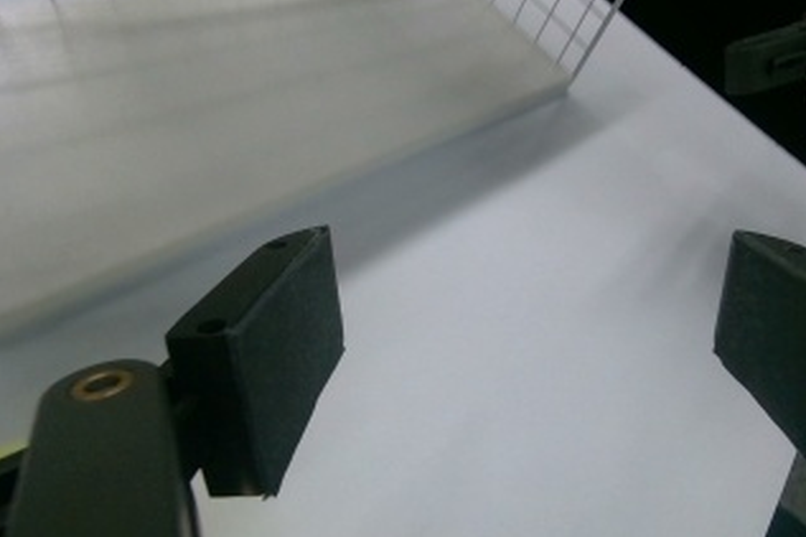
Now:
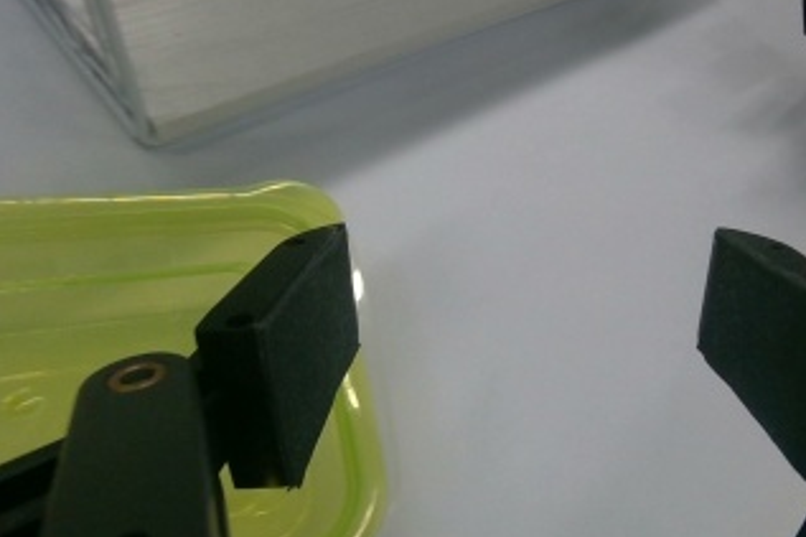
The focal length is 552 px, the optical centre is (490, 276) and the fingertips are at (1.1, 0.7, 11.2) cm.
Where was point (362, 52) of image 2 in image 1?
[235, 213]
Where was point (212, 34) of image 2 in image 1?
[52, 207]
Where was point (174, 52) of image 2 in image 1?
[0, 234]
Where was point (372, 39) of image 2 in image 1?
[248, 197]
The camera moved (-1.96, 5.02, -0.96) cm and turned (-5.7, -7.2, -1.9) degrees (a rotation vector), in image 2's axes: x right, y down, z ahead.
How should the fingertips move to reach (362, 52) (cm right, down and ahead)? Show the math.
Same point in image 1: (235, 213)
Lens distortion: small
Corrected for the turn = (235, 213) rotated by (5.7, 7.2, 1.9) degrees = (315, 154)
Shift in y = 154 - 52 = 102 px
Pixels from centre = 154 - 276 = -122 px
Depth = (focal length * move down - pixels from centre * move ahead) / shift = (552 * 5.02 - (-122) * (-0.96)) / 102 = (2771.04 - 117.12) / 102 = 2653.92 / 102 = 26.0 cm
Right of the camera = (x - centre x) * depth / focal length = (362 - 490) * 26.0 / 552 = -6.0 cm
Down from the camera = (y - centre y) * depth / focal length = (52 - 276) * 26.0 / 552 = -10.6 cm
From the fingertips = (right, down, depth) - fingertips = (-6.0, -10.6, 26.0) - (1.1, 0.7, 11.2) = (-7.1, -11.3, 14.8) cm
Between the fingers? no
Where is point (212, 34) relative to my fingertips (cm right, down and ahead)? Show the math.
Same point in image 1: (52, 207)
Lens distortion: small
Corrected for the turn = (52, 207) rotated by (5.7, 7.2, 1.9) degrees = (152, 146)
Shift in y = 146 - 34 = 112 px
Pixels from centre = 146 - 276 = -130 px
Depth = (focal length * move down - pixels from centre * move ahead) / shift = (552 * 5.02 - (-130) * (-0.96)) / 112 = (2771.04 - 124.8) / 112 = 2646.24 / 112 = 23.6 cm
Right of the camera: about -12.0 cm
Down from the camera: about -10.5 cm
From the fingertips = (right, down, depth) - fingertips = (-12.0, -10.5, 23.6) - (1.1, 0.7, 11.2) = (-13.1, -11.2, 12.4) cm
Between the fingers? no
